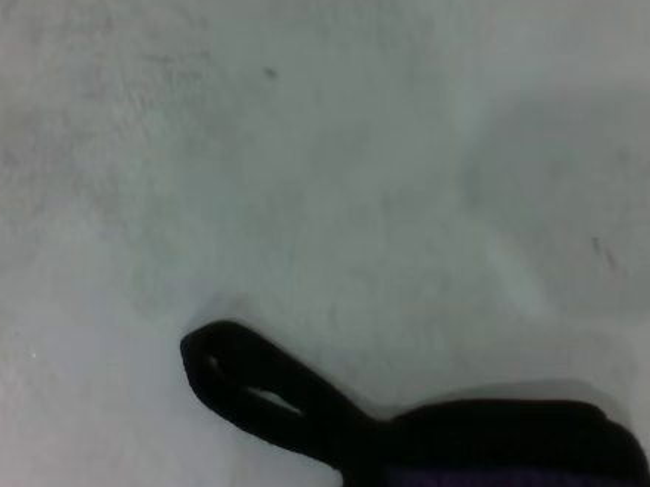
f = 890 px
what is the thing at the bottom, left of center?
a black loop, like a strap
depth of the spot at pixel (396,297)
20.0 centimeters
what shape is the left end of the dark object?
a narrow, elongated loop
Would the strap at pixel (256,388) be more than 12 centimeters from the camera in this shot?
yes
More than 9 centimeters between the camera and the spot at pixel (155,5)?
yes
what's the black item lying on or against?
It's on a pale grey, scuffed surface.
